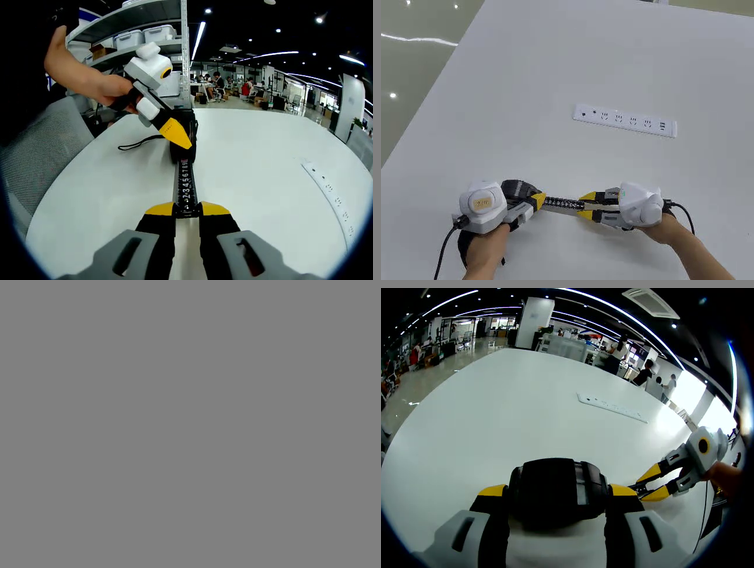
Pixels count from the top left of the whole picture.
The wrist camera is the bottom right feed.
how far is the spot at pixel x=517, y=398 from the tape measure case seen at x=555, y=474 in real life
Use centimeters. 22.8 centimeters
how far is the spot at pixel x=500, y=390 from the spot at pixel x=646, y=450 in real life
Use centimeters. 40.2 centimeters
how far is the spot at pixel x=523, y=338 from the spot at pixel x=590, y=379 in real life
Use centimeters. 536.6 centimeters
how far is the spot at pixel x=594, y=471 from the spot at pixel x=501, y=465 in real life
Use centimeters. 11.9 centimeters
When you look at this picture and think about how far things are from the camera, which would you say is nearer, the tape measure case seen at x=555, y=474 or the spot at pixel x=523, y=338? That would be the tape measure case seen at x=555, y=474.
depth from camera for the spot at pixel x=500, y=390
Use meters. Roughly 0.264 meters from the viewpoint.
